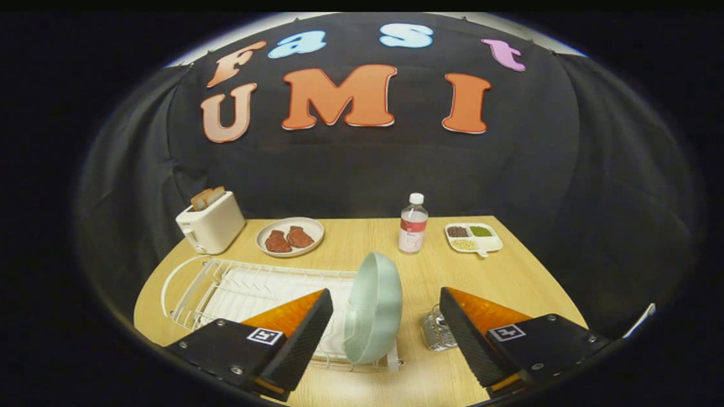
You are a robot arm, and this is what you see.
Please verify whether the lens is less than 6 inches from the basket at (436, 328).

No

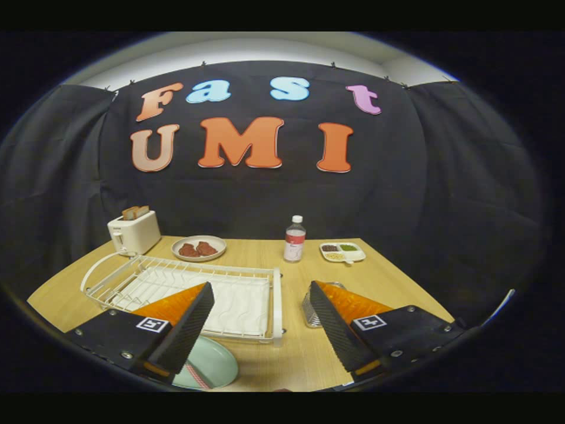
Please verify whether the lens is less than 10 inches from the small divided tray at (343, 252).

No

